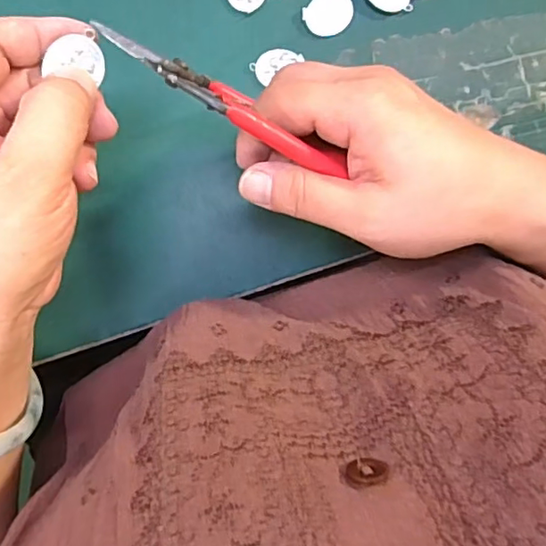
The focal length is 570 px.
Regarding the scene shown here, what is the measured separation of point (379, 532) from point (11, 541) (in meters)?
0.133

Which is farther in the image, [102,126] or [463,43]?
[463,43]

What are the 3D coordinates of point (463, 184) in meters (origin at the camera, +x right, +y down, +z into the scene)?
(0.069, -0.034, 0.211)

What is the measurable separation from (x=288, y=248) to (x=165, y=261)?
6.4cm

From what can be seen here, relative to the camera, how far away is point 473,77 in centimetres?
29.6

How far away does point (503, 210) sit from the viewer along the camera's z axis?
0.217 metres

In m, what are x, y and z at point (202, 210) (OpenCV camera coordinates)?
(-0.037, -0.034, 0.291)

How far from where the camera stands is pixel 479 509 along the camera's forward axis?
169 mm

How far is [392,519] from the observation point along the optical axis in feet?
0.553

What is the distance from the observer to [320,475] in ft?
0.592

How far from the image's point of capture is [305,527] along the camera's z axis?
16.5cm

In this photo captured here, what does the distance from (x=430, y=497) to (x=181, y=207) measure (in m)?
0.178

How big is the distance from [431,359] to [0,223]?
0.152 metres

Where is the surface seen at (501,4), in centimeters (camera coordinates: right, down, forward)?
(12.0, -14.3, 29.4)

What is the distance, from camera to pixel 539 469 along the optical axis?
167mm

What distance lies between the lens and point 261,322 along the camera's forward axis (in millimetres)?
248

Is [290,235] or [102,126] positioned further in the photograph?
[290,235]

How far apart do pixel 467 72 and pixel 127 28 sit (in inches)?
7.16

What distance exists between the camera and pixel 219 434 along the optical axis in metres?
0.190

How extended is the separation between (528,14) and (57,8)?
0.820 feet
